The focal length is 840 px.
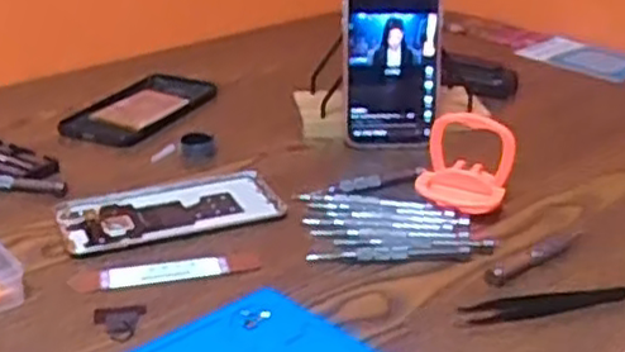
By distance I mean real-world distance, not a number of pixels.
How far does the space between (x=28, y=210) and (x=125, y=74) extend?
280mm

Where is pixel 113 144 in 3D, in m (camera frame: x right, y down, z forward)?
(-0.171, -0.027, 0.728)

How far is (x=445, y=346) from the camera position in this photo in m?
0.477

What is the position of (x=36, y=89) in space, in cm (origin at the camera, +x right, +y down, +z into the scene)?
(-26.7, -8.4, 81.8)

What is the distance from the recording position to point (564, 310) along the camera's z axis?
1.652ft

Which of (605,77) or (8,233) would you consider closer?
(8,233)

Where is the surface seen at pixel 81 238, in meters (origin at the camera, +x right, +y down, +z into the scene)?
(-0.156, 0.042, 0.571)

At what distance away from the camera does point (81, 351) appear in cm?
46.6

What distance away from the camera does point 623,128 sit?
0.754 m

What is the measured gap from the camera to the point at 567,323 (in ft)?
1.635

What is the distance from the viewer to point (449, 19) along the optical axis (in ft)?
3.470

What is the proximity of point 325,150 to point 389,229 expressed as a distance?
16.9 centimetres

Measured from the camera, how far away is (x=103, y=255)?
22.00 inches

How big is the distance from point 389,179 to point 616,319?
0.698 ft

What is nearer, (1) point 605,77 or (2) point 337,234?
(2) point 337,234

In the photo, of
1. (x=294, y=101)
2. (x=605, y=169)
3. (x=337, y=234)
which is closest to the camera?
(x=337, y=234)

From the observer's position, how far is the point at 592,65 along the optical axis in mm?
949

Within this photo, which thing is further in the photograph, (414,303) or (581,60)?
(581,60)

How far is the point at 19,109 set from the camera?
0.809m

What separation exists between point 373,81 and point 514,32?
380 millimetres

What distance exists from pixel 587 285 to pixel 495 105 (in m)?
0.331

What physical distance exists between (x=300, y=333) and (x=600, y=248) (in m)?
0.227

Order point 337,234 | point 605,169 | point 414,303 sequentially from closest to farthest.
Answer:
point 414,303, point 337,234, point 605,169
